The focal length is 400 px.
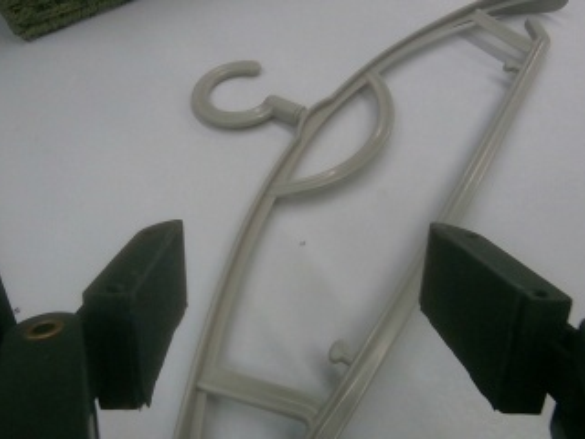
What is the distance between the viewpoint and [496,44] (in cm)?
29.3

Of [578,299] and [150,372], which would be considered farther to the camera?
[578,299]

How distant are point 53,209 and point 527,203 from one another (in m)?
0.262

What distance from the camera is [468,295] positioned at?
0.086 metres

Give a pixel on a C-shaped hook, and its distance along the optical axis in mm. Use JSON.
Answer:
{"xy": [205, 101], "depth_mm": 261}

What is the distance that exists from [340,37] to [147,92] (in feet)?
0.484

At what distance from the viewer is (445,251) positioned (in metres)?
0.095

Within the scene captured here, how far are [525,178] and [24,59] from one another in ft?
1.155

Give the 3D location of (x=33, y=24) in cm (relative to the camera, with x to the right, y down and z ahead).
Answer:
(-20.0, -15.1, 29.3)

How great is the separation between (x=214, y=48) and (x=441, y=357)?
0.253 meters

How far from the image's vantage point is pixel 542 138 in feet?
0.802

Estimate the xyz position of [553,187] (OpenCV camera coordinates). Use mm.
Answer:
(142, -18, 225)

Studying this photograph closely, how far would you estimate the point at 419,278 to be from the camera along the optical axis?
195 mm

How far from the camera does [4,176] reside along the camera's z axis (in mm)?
230

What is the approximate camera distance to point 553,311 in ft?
0.233

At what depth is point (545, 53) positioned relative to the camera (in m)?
0.285

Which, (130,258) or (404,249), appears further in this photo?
(404,249)

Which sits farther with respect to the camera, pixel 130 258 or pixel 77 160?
pixel 77 160
